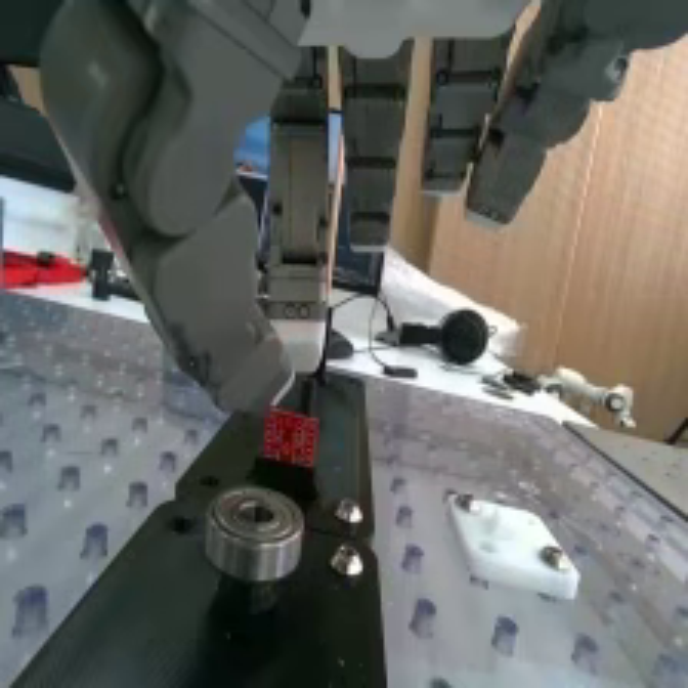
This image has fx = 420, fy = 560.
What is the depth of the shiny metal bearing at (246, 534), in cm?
9.7
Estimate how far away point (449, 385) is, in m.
0.765
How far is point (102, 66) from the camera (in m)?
0.061
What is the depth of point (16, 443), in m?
0.160
